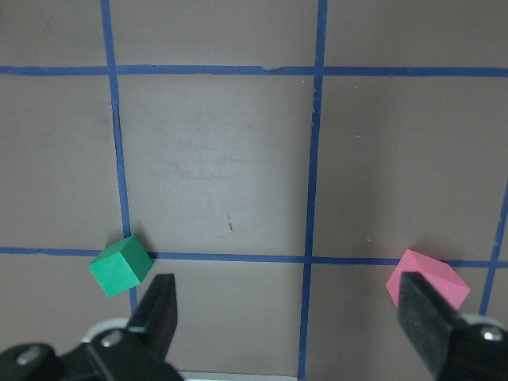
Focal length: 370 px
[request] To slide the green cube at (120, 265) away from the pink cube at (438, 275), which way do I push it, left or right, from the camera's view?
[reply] left
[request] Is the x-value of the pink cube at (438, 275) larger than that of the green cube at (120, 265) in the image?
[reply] yes
